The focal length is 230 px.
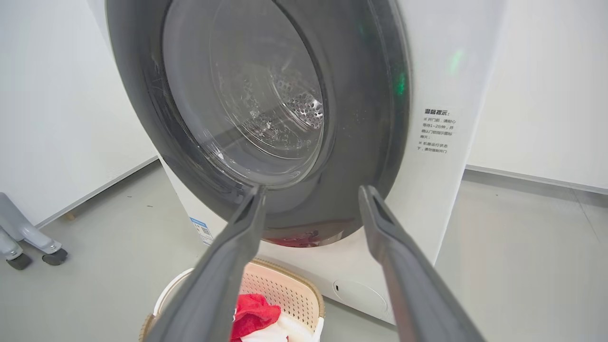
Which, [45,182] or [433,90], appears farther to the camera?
[45,182]

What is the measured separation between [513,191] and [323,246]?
81.0 centimetres

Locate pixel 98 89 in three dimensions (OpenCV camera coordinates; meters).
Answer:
(-0.779, -0.307, 0.867)

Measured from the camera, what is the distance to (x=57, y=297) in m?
0.587

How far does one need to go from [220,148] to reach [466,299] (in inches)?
24.51

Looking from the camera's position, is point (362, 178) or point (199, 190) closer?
point (362, 178)

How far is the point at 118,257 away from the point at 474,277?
0.987m

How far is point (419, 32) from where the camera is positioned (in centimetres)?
18.8

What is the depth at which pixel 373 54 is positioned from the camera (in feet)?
0.599

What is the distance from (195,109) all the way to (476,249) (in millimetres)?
767

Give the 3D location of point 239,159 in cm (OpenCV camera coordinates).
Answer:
(-11.6, -1.8, 43.3)

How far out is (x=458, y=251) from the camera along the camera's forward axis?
2.062ft

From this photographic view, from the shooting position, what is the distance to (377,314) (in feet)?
1.430

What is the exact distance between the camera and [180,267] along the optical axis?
2.121 ft

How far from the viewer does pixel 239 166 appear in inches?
16.95

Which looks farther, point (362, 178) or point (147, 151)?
point (147, 151)

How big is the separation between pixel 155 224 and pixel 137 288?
25.4 centimetres

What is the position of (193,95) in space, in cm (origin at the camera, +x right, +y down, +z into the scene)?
(-18.4, -12.5, 39.6)

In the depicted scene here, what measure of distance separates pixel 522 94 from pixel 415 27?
2.155 ft

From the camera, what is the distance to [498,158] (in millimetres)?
724

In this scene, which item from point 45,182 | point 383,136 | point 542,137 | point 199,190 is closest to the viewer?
point 383,136

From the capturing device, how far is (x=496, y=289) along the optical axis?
0.529 meters

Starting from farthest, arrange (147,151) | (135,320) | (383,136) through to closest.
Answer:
(147,151)
(135,320)
(383,136)
